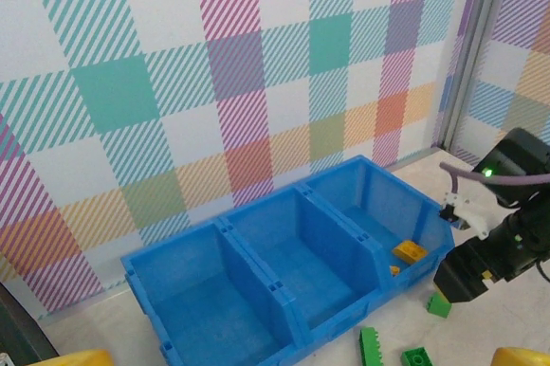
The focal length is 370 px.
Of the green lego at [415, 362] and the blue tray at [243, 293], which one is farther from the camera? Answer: blue tray
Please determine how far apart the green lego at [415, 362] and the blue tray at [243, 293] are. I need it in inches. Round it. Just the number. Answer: 11
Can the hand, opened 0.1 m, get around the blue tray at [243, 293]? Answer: No
